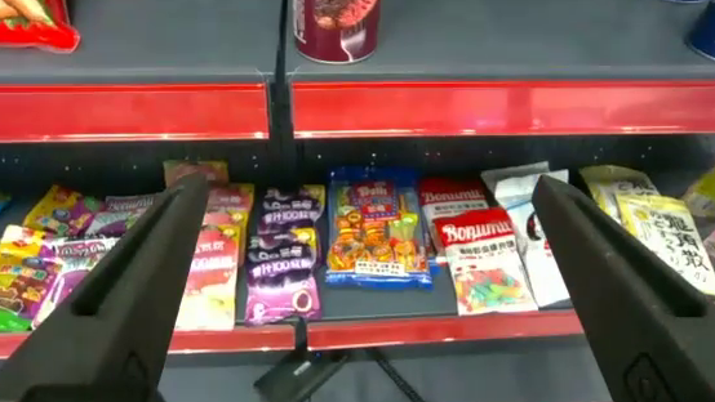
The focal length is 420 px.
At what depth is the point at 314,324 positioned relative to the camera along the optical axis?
2.014ft

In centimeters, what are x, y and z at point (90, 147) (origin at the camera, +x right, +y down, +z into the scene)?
(-46.7, -9.4, 72.2)

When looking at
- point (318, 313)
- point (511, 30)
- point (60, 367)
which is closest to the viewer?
point (60, 367)

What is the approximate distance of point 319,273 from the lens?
2.160ft

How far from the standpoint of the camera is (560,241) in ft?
0.385

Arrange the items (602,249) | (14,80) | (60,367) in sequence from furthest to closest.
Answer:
(14,80)
(602,249)
(60,367)

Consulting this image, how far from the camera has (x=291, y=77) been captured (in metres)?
0.305

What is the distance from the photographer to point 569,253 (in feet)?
0.370

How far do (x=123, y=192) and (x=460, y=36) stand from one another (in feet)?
2.219

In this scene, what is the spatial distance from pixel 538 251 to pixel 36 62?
2.221 ft

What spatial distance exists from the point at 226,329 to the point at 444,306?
32.6cm

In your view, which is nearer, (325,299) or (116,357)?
(116,357)

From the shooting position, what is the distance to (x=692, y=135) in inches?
32.47

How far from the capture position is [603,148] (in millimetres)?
822

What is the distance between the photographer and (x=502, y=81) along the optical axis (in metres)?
0.318

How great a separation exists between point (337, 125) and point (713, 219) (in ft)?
2.543

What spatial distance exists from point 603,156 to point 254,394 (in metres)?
0.862

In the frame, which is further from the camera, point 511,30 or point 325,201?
point 325,201

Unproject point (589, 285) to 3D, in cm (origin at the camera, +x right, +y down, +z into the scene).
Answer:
(5.6, 2.0, 10.4)

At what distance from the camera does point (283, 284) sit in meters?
0.634

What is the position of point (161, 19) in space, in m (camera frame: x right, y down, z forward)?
(-0.166, -0.153, 0.353)

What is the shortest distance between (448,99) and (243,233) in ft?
1.503
